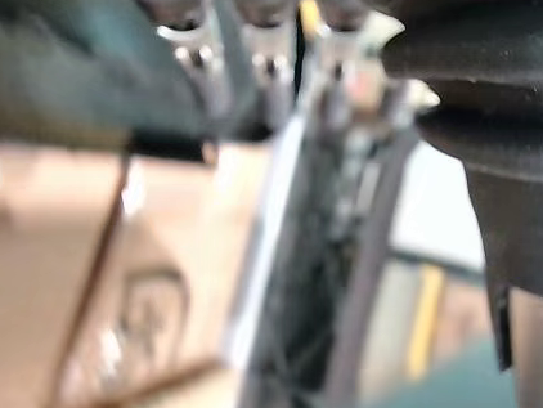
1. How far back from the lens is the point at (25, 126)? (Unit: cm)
14.7
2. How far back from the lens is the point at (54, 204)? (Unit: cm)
15.2
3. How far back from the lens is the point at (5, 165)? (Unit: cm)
13.1
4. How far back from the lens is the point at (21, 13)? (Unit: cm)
13.8
